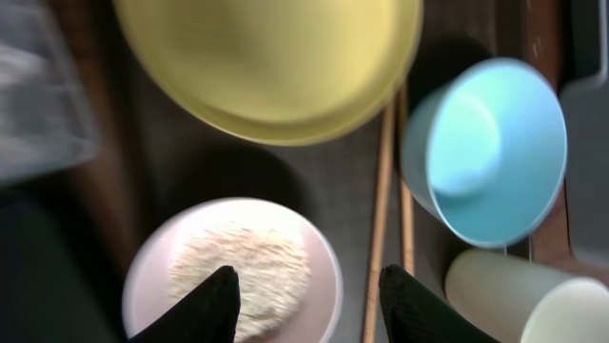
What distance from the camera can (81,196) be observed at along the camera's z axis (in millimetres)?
196

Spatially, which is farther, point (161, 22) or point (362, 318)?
point (362, 318)

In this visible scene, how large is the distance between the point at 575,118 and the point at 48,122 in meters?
0.390

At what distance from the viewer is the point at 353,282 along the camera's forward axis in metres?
0.244

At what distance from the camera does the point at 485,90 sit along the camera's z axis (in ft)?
0.734

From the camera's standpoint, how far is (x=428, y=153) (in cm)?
18.5

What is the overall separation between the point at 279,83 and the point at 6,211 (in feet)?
0.618

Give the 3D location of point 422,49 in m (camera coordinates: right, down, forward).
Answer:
(0.088, -0.094, 0.234)

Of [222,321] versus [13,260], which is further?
[13,260]

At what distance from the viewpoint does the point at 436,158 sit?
0.246 metres

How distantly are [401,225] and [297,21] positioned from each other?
171mm

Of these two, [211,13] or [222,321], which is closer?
[222,321]

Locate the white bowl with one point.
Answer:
(144, 266)

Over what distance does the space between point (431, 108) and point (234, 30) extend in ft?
0.458

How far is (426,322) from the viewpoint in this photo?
61 millimetres

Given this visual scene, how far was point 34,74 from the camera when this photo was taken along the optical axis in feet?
0.592

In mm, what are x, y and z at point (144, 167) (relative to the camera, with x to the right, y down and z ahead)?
(-107, -4, 202)

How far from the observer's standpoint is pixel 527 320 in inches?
7.06
